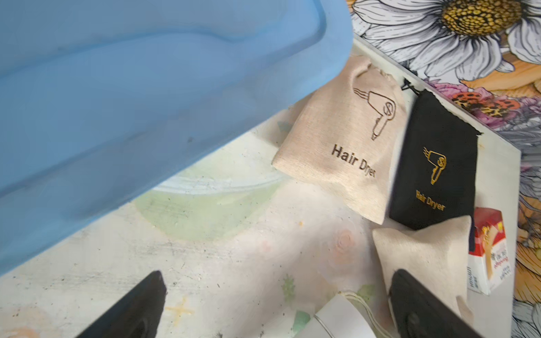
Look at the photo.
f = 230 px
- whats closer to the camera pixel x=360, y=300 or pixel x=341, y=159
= pixel x=341, y=159
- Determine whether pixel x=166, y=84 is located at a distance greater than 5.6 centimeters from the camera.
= Yep
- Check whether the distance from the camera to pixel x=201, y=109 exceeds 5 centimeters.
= Yep
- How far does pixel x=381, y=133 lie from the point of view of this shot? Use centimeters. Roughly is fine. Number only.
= 30
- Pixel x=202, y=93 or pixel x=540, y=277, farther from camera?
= pixel x=540, y=277
